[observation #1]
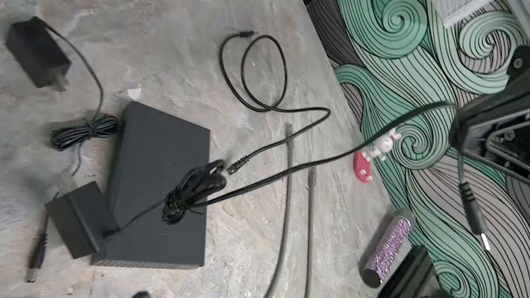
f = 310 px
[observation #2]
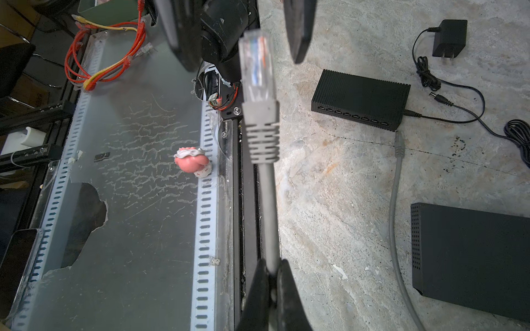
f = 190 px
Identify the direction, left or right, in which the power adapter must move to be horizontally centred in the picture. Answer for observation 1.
Right
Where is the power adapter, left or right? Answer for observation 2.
Right
